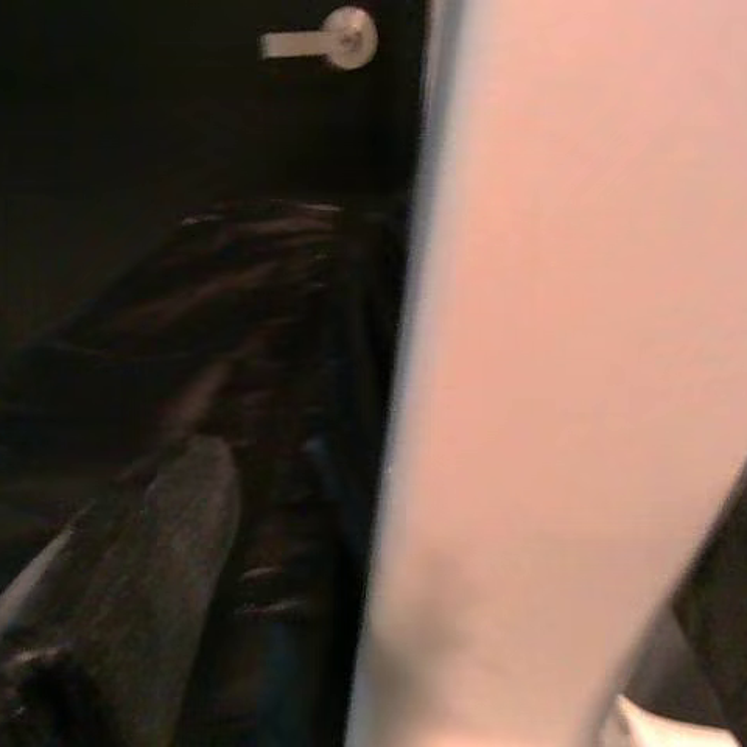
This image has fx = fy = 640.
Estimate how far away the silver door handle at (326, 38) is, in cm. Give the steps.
True span: about 11.8 cm
Edges: (260, 38), (377, 38)
Apparent span = 377 - 260 = 117 px
Depth = focal length * true span / apparent span = 640 * 11.8 / 117 = 64.5 cm
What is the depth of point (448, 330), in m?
0.07
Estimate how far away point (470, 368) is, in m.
0.07
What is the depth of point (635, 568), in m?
0.08
